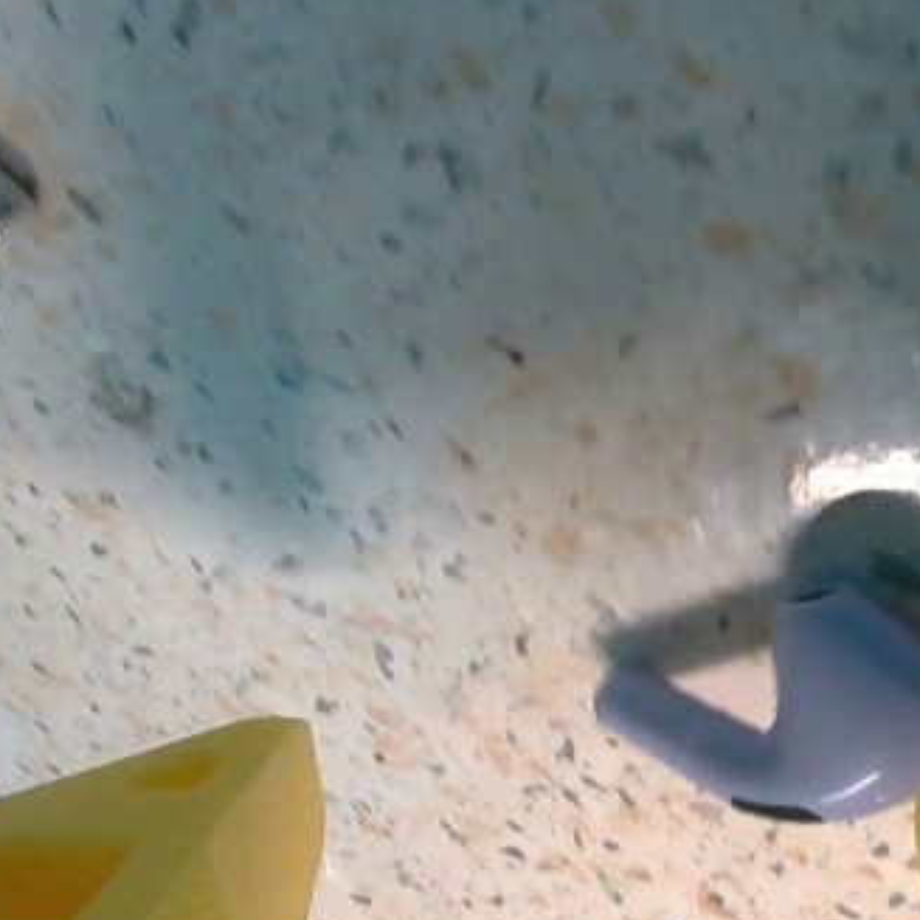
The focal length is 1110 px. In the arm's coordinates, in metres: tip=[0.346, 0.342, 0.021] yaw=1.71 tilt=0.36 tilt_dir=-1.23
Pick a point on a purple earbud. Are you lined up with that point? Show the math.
Purple earbud: at (822, 696)
Going straight down, the gripper lands at: (639, 721)
Offset right in the image ≈ 0.016 m
Offset up in the image ≈ 0.012 m
Image right, in the arm's axes = (cos(yaw), sin(yaw)) = (cos(1.71), sin(1.71)) = (-0.139, 0.990)
Image up, in the arm's axes = (-sin(yaw), cos(yaw)) = (-0.990, -0.139)
Move = offset right × image right + offset up × image up = 0.016 × (-0.139, 0.990) + 0.012 × (-0.990, -0.139) = (-0.014, 0.014) m
New position = tip + move = (0.346, 0.342) + (-0.014, 0.014) = (0.332, 0.356) m
Distance to move = √((-0.014)² + 0.014²) = 0.01980 m
Lined up (within 0.02 m)? 0.01980 < 0.02, so yes
